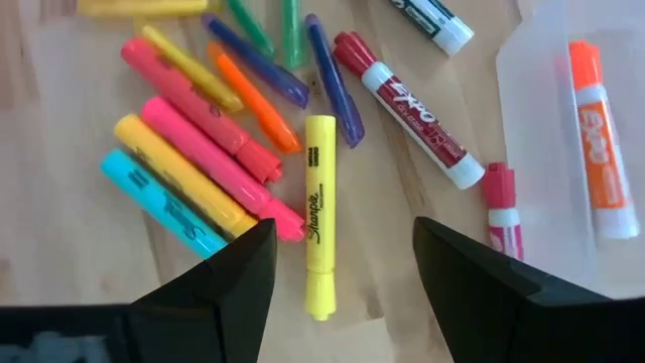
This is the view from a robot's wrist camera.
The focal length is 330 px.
The longest side of the yellow marker @ <319, 214> is approximately 4.7 in.
A gripper closing on the yellow marker @ <319, 214> needs an opening of about 0.7 in.
